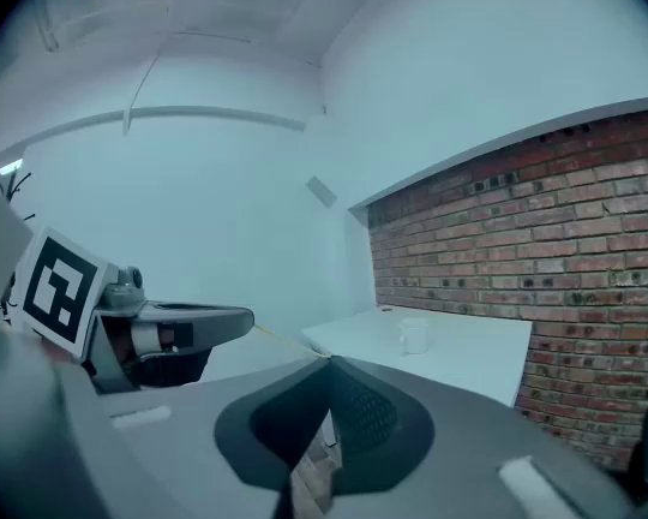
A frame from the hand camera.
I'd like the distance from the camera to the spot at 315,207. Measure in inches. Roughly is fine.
Looks like 47in.

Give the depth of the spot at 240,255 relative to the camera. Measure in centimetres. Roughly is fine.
Approximately 97cm.

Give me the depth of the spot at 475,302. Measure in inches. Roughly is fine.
25in from the camera.

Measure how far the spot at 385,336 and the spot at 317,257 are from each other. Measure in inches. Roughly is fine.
Somewhere around 27in.

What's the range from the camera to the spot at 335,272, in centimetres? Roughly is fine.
The depth is 122cm.

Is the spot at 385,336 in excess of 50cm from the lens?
yes

